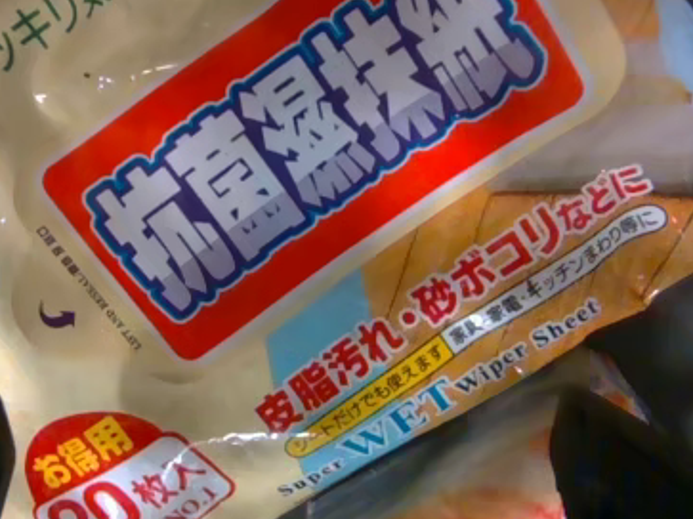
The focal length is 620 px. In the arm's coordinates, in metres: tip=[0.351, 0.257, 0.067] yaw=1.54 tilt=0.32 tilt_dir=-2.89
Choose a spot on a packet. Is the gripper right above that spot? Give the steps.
Packet: pixel (128, 207)
Going straight down, the gripper lands at: (288, 378)
Gap right in the picture ≈ -0.028 m
Gap up in the picture ≈ 0.031 m
Picture right, in the arm's axes = (cos(yaw), sin(yaw)) = (cos(1.54), sin(1.54)) = (0.031, 1.000)
Picture up, in the arm's axes = (-sin(yaw), cos(yaw)) = (-1.000, 0.031)
Move = gap right × picture right + gap up × picture up = -0.028 × (0.031, 1.000) + 0.031 × (-1.000, 0.031) = (-0.032, -0.027) m
New position = tip + move = (0.351, 0.257) + (-0.032, -0.027) = (0.319, 0.230) m
Length of the move = √((-0.032)² + (-0.027)²) = 0.042 m
Lined up (within 0.02 m)? 0.042 ≥ 0.02, so no
